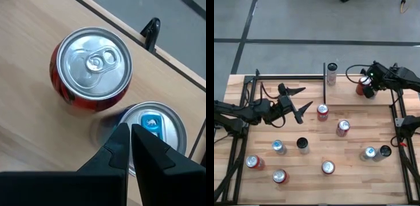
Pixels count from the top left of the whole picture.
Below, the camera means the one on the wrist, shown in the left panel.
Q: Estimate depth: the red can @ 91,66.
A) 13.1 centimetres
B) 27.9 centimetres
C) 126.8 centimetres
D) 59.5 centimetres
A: A
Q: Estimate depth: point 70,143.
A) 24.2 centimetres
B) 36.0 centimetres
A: A
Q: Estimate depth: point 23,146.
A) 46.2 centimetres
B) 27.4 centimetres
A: B
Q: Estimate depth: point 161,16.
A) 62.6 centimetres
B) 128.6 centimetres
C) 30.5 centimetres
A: B
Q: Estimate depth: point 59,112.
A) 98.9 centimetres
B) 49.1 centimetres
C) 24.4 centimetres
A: C
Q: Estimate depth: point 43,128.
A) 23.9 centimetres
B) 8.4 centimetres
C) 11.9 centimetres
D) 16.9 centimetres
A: A
